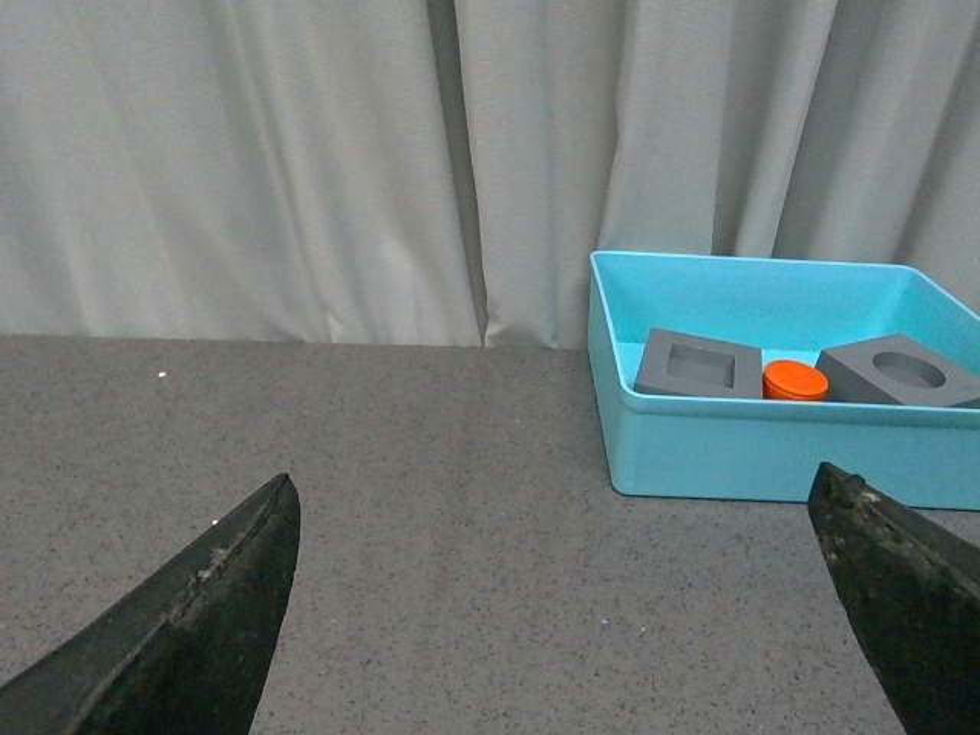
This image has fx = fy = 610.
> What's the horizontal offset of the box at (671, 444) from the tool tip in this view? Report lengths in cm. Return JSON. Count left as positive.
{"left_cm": -11.9}
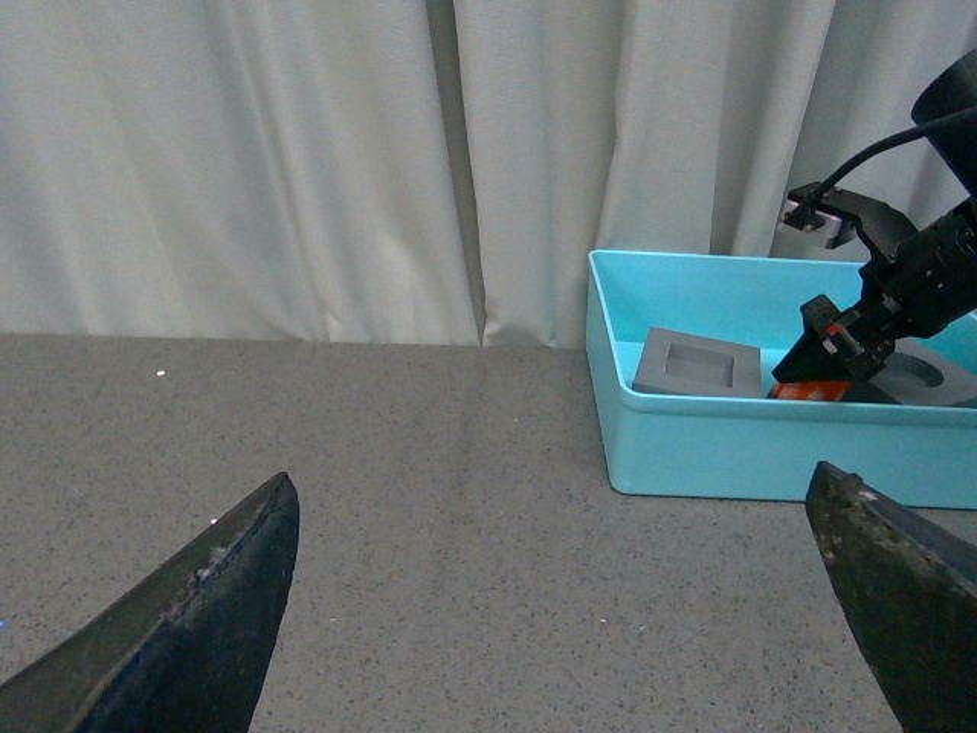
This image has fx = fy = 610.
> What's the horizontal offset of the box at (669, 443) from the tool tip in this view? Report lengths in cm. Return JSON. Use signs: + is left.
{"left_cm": -11.8}
